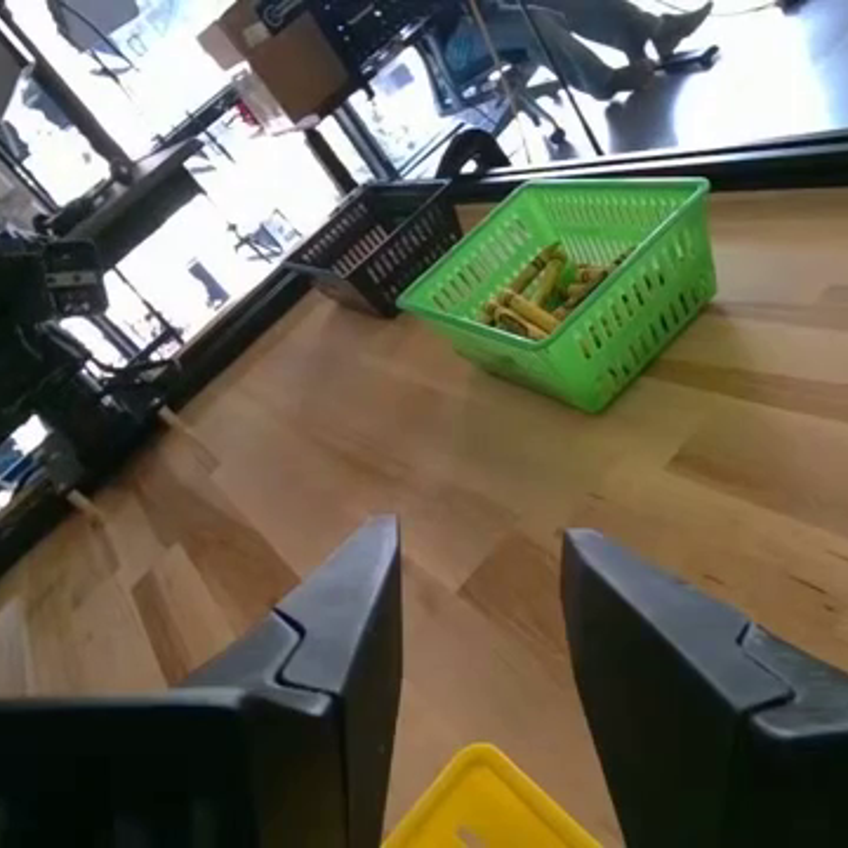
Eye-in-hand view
Does the green bin at <611, 215> lie closer than 30 inches to the tips of the claw? Answer yes or no.

Yes

For the yellow bin at <486, 809>, give the up-or-down offset from the gripper's boresight in the wrist image. In inches, please. Spell it out.

Down by four inches

